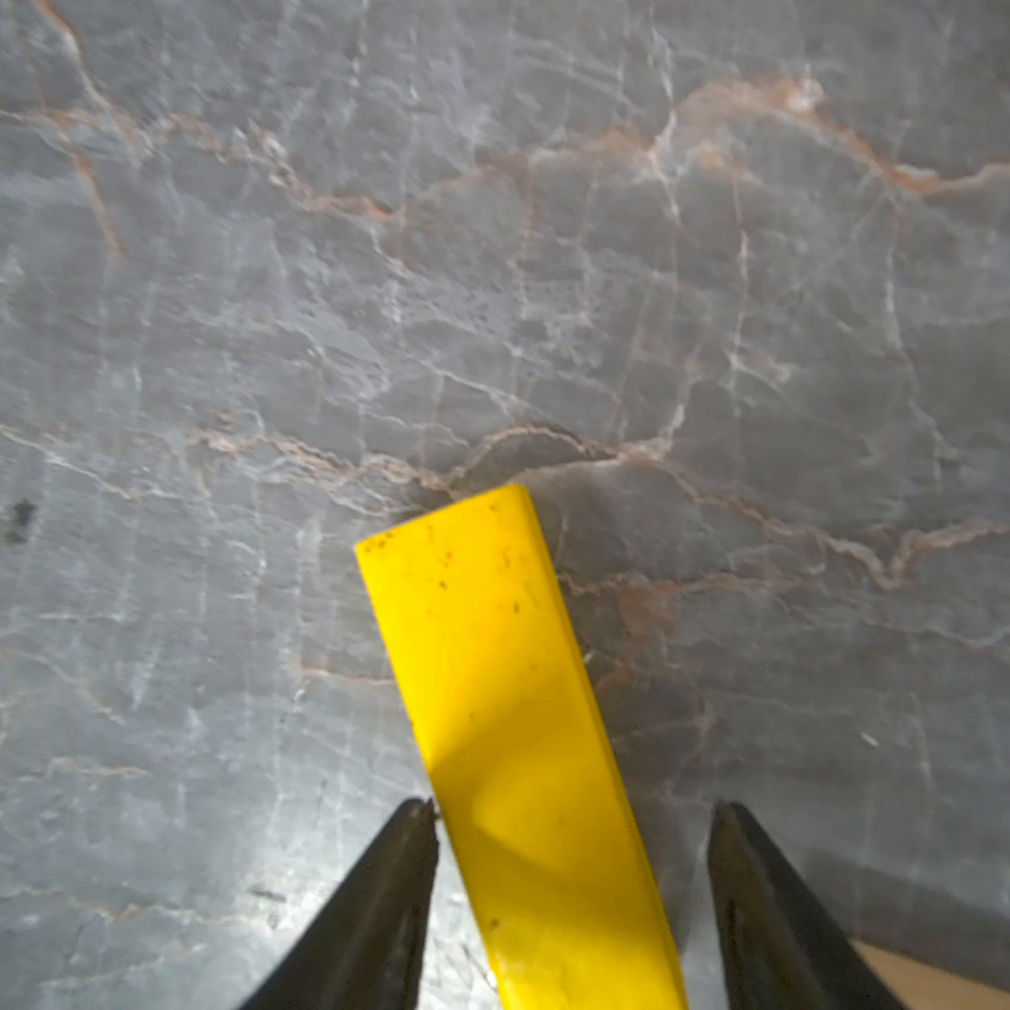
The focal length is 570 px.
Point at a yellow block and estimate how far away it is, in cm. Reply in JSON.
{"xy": [460, 580], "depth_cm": 9.2}
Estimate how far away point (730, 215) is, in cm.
10.7
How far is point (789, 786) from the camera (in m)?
0.108
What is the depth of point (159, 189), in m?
0.112
